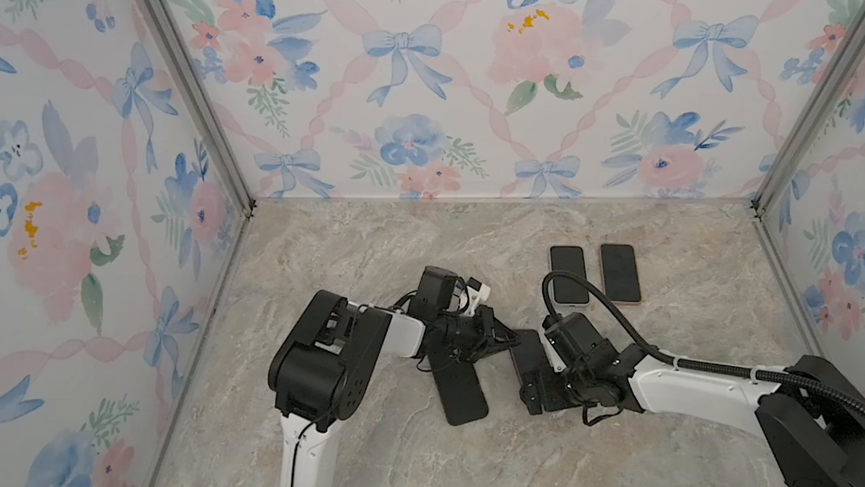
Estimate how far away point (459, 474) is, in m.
0.859
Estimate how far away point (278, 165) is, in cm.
119.3
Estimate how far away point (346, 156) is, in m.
1.171
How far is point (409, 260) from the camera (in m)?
1.132
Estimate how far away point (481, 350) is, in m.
0.934
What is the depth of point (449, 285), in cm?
88.6
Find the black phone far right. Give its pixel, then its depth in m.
(621, 284), 1.086 m
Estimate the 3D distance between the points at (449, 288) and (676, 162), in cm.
62.9
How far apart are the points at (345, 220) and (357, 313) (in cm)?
60.4
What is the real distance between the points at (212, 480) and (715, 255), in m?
1.027
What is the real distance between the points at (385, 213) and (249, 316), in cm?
36.0
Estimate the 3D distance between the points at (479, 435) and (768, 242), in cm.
80.1
